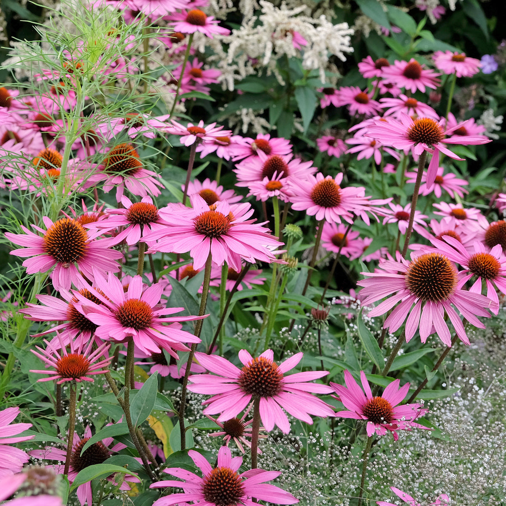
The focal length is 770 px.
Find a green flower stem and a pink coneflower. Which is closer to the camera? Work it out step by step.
Green flower stem: pixel (192, 349), depth ≈ 56.2 cm
Pink coneflower: pixel (261, 388), depth ≈ 49.8 cm
Depths: 49.8 < 56.2
Answer: pink coneflower
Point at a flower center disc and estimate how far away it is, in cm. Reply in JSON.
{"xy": [431, 277], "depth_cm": 59.3}
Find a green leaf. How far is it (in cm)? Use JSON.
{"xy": [97, 473], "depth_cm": 48.6}
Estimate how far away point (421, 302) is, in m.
0.600
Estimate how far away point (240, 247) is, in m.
0.538
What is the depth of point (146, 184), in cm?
70.0
